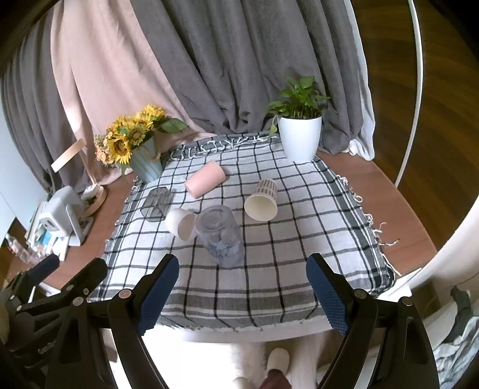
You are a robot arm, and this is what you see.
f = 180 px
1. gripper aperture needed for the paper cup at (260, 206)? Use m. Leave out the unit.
0.065
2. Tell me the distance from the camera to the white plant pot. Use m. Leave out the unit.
0.492
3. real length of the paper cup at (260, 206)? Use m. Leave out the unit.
0.096
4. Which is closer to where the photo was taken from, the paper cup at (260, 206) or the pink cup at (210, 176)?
paper cup
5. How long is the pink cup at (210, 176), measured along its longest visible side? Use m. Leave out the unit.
0.113
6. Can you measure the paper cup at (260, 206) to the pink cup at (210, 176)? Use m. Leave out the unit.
0.182
